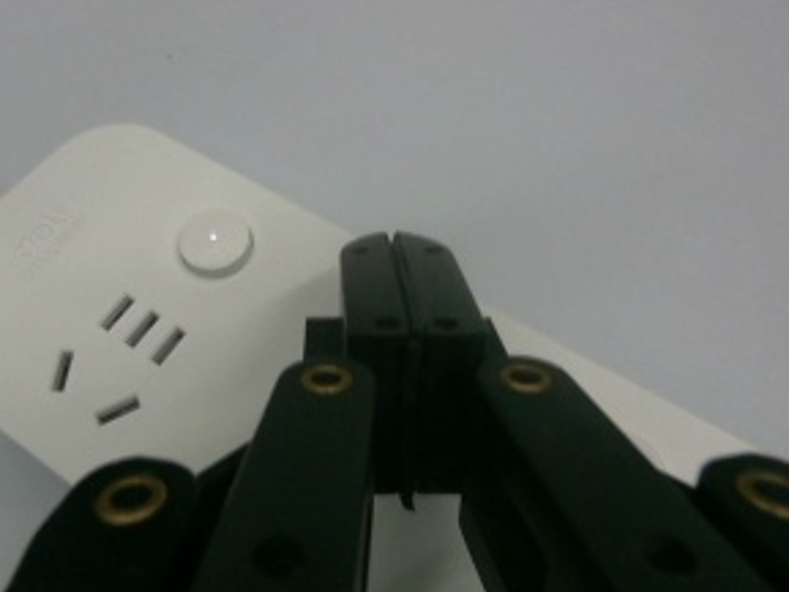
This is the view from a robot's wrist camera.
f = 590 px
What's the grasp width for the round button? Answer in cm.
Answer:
1.4 cm
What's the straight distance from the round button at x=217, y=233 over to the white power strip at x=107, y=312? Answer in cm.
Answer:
2.5 cm
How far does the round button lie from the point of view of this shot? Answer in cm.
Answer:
11.6 cm
